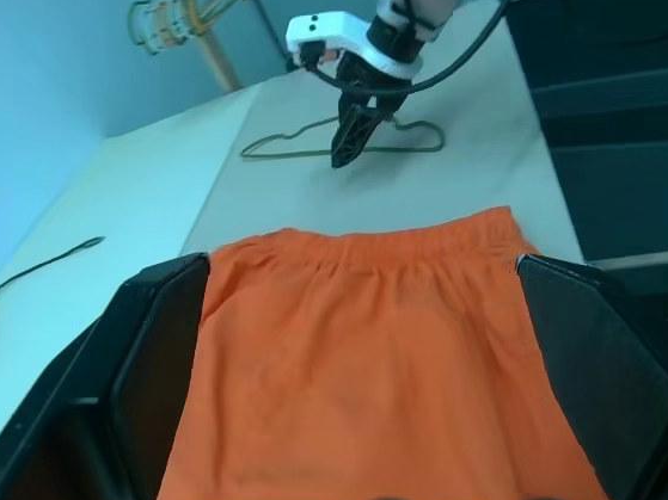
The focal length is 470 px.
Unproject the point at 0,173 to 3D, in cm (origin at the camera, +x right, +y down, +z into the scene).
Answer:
(-52.5, -12.1, 71.5)

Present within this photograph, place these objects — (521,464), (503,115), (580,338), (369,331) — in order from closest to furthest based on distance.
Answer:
(580,338) → (521,464) → (369,331) → (503,115)

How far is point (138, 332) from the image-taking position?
6.8cm

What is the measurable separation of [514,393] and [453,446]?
0.142 feet

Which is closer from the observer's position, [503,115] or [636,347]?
[636,347]

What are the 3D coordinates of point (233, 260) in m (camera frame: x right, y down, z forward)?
(-0.087, 0.010, 0.407)

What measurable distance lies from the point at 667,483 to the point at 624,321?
0.022 m

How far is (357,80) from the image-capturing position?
1.340 feet

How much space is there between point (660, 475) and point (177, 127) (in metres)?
0.853

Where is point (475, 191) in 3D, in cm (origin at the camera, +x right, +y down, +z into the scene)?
(11.6, -4.8, 39.2)

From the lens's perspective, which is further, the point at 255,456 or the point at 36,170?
the point at 36,170

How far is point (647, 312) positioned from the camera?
7.2 centimetres

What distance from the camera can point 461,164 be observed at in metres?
0.424

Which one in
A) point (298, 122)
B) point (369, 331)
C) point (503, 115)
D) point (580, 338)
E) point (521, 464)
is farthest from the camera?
point (298, 122)

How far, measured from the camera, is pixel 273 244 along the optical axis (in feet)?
1.350

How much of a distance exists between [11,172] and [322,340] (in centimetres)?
67.9

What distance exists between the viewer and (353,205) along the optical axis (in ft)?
1.469

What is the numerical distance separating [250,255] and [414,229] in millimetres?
145

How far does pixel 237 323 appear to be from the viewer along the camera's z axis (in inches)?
14.28

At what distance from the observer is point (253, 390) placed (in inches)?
12.44

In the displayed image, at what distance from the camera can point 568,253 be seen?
0.317m

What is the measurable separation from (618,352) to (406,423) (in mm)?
202

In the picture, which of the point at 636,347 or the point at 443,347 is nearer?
the point at 636,347
